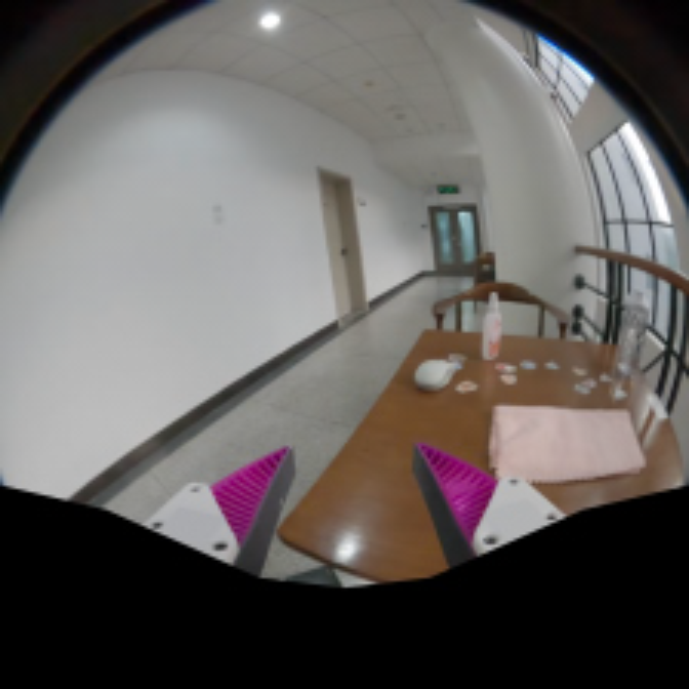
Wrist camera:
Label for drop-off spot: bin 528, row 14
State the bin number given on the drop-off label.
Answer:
The bin number on the label is 528.
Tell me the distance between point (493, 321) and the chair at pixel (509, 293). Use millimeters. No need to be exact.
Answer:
About 756mm
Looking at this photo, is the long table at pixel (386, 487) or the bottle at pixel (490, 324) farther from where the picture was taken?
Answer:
The bottle
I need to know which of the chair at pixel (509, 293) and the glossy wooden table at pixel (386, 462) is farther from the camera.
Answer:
The chair
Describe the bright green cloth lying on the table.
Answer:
The cloth is pink, not green.
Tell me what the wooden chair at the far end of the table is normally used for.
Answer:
It is normally used for sitting on.
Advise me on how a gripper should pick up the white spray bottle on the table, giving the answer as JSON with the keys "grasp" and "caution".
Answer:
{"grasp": "Close the jaws gently around the body of the bottle and keep it upright", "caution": "Avoid squeezing hard or pressing the top"}
